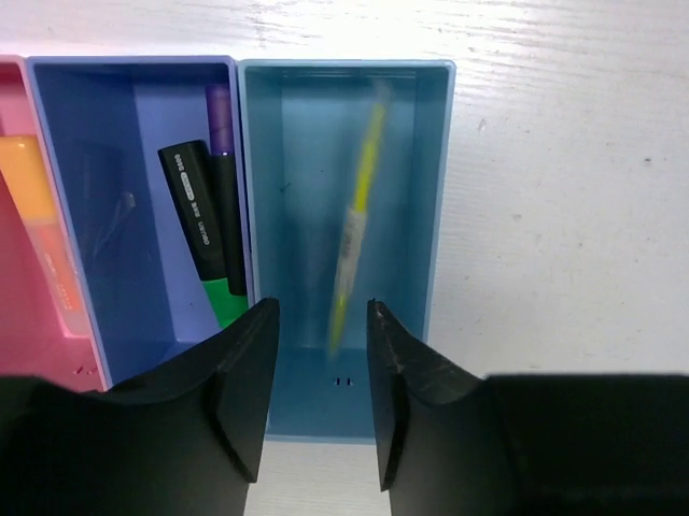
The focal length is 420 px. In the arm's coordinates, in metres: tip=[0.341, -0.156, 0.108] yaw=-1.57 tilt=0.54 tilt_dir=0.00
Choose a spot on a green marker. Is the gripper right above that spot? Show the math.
Green marker: pixel (185, 161)
Where the gripper would land: (329, 235)
Offset right in the picture ≈ -0.070 m
Offset up in the picture ≈ 0.043 m
Picture right, in the arm's axes = (cos(yaw), sin(yaw)) = (cos(-1.57), sin(-1.57)) = (0.001, -1.000)
Picture up, in the arm's axes = (-sin(yaw), cos(yaw)) = (1.000, 0.001)
Move = offset right * picture right + offset up * picture up = -0.070 * (0.001, -1.000) + 0.043 * (1.000, 0.001) = (0.043, 0.070) m
New position = tip + move = (0.341, -0.156) + (0.043, 0.070) = (0.384, -0.086) m
Length of the move = sqrt(0.043^2 + 0.070^2) = 0.082 m
Lined up (within 0.02 m)? 0.082 >= 0.02, so no
